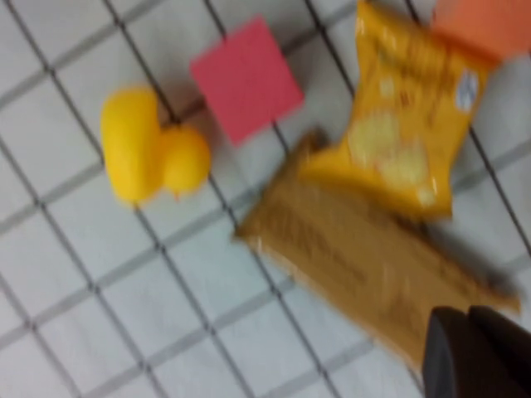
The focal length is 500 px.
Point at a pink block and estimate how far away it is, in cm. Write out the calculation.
Location: (246, 82)
Edge pixels: (223, 42), (272, 120)
Apparent size = sqrt((272 - 223)^2 + (120 - 42)^2) = 92 px
Real size ≈ 3.9 cm
Distance from the camera = focal length * real size / apparent size = 500 * 3.9 / 92 = 21.2 cm
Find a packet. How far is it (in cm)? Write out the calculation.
Location: (421, 90)
Edge pixels: (373, 199), (429, 36)
Apparent size = sqrt((429 - 373)^2 + (199 - 36)^2) = 172 px
Real size ≈ 7.7 cm
Distance from the camera = focal length * real size / apparent size = 500 * 7.7 / 172 = 22.4 cm
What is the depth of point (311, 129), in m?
0.254
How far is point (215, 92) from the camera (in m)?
0.223
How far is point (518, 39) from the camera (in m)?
0.219
